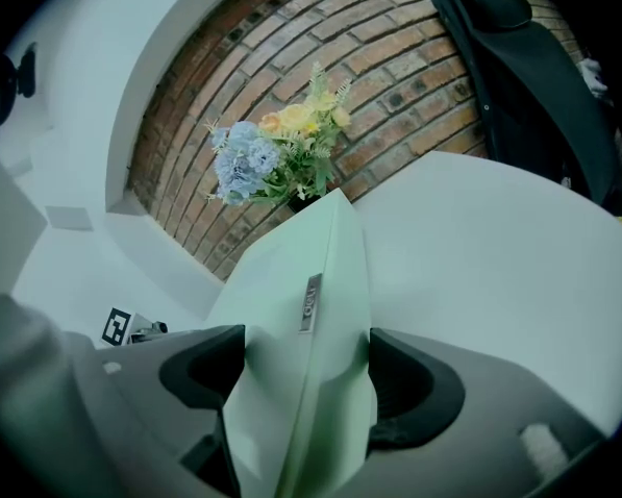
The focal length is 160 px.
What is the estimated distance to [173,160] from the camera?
37.3 centimetres

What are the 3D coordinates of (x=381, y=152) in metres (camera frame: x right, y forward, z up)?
(0.172, 0.328, 0.231)

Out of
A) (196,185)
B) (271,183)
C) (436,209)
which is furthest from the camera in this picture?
(196,185)

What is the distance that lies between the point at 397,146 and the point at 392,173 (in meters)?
0.067

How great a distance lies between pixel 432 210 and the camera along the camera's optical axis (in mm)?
184

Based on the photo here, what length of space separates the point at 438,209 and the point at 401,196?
0.104 meters

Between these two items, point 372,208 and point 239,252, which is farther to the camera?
point 239,252

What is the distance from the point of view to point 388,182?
34.6cm

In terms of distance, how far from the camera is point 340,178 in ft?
1.234

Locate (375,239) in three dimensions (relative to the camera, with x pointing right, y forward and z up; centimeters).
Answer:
(10.2, 23.9, 1.6)

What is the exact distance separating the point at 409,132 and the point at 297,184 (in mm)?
313

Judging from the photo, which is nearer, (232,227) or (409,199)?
(409,199)

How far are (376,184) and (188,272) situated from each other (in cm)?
76.2

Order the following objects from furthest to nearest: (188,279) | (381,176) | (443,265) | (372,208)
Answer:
(188,279) > (381,176) > (372,208) > (443,265)

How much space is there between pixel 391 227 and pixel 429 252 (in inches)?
3.62

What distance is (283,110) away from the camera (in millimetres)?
152

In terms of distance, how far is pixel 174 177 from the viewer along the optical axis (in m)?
0.405

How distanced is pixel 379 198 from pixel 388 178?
0.085m

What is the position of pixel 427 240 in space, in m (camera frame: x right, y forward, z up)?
(0.137, 0.161, 0.010)

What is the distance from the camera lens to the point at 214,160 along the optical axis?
37.4 cm

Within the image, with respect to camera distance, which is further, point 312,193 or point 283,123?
point 312,193

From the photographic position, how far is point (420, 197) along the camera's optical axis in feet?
0.736

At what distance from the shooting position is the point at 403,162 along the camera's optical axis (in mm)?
330
